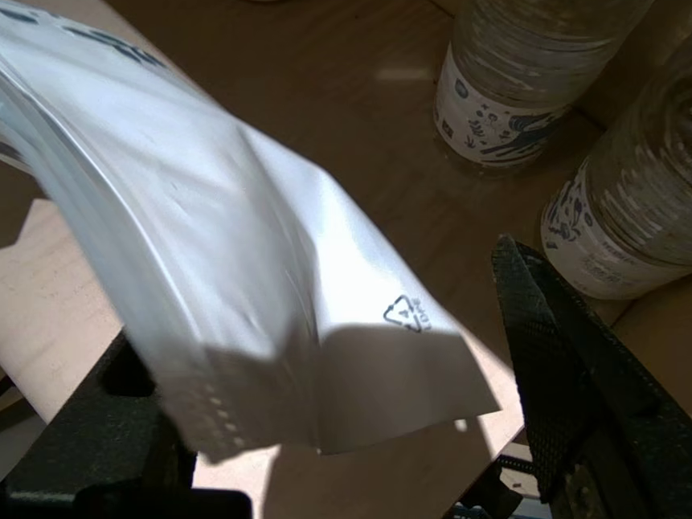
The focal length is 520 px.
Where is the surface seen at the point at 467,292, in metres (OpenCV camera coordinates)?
(0.067, 0.018, 0.292)

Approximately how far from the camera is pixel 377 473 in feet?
0.869

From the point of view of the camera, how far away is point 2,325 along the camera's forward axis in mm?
297

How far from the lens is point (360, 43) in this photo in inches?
13.42

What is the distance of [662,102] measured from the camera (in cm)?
17.6

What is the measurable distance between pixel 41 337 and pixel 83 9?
229mm

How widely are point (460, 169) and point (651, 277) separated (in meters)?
0.122

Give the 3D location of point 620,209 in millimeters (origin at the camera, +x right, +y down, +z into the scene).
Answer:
(105, -19, 204)

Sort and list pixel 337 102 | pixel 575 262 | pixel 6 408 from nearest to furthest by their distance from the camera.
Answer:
pixel 575 262, pixel 337 102, pixel 6 408

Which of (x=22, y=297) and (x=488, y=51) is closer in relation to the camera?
(x=488, y=51)

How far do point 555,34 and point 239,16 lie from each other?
23.1 cm

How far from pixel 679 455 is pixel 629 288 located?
19.6 centimetres

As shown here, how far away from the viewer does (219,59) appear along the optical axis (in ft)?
1.115

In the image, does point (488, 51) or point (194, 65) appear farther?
point (194, 65)

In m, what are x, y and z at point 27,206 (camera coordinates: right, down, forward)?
(-0.203, -0.034, 0.316)

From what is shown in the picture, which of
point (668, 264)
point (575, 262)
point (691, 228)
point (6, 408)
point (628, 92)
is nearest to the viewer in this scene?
point (691, 228)

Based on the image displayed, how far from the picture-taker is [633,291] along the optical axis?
9.69 inches

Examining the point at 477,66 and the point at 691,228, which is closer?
the point at 691,228

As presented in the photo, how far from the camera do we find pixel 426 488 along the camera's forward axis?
0.859 ft

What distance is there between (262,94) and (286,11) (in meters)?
0.065

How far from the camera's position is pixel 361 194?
312 mm

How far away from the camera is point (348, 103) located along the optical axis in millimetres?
329

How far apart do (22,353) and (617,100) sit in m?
0.374
